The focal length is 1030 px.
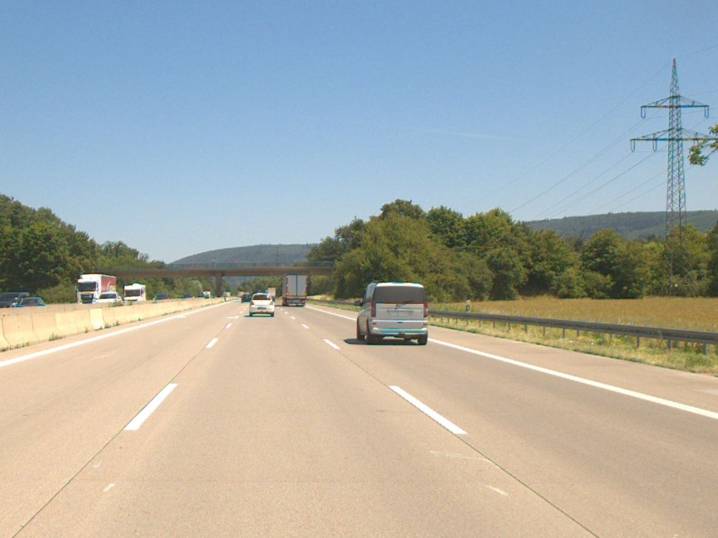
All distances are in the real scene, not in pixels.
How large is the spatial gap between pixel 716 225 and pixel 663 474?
94.0 feet

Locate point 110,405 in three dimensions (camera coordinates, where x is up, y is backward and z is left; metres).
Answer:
(-1.79, -13.83, 3.41)

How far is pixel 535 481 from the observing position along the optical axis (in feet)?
28.4

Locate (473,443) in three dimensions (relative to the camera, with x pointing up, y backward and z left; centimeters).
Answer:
(-174, -1078, -119)

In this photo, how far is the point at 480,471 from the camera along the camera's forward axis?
9140mm

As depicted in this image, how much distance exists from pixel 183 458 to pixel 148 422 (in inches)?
104

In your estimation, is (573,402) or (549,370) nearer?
(573,402)

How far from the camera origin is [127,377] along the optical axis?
1864 cm

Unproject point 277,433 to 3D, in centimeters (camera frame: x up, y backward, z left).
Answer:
(-175, -1133, 91)

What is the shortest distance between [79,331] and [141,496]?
99.6 ft

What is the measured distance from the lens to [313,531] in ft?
22.0

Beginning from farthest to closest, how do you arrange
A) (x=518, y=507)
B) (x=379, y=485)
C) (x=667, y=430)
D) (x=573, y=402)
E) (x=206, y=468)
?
(x=573, y=402) → (x=667, y=430) → (x=206, y=468) → (x=379, y=485) → (x=518, y=507)

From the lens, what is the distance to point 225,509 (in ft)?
23.8

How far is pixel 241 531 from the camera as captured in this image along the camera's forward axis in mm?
6636

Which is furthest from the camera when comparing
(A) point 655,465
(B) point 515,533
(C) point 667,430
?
(C) point 667,430

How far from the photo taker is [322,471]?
29.4 ft

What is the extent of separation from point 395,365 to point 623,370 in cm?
484

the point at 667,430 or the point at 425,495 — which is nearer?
the point at 425,495

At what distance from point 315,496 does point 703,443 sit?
5192mm

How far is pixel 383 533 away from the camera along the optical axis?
6.62 m

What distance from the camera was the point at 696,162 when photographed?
34.9 meters

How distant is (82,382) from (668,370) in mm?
12424

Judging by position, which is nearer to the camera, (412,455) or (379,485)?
(379,485)
